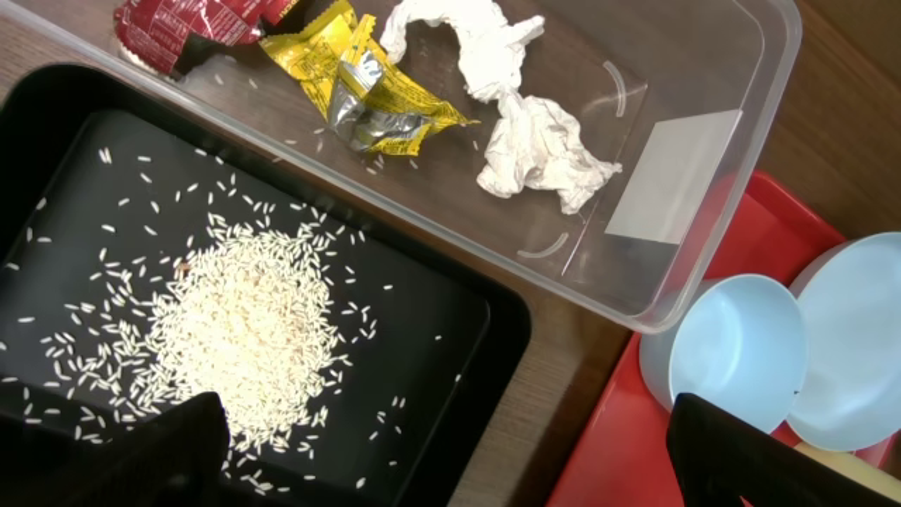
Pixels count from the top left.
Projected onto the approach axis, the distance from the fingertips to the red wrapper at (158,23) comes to 167 mm.
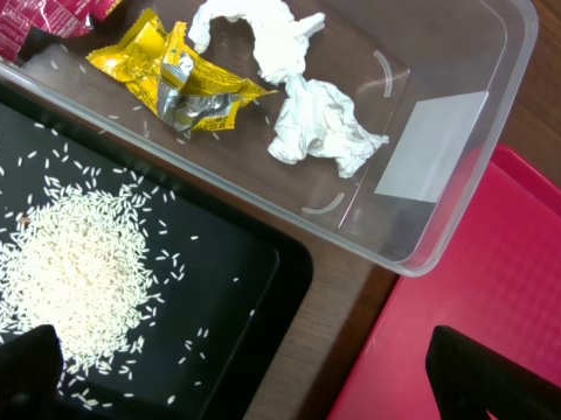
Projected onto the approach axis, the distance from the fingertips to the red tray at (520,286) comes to 234 mm.
